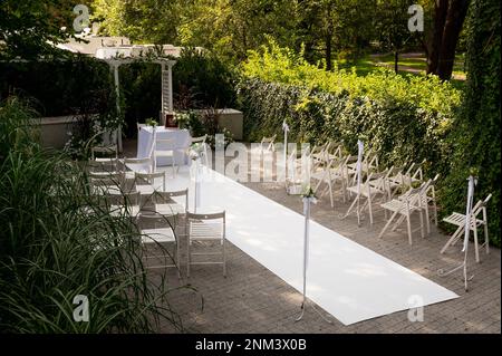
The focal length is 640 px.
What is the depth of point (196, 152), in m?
11.56
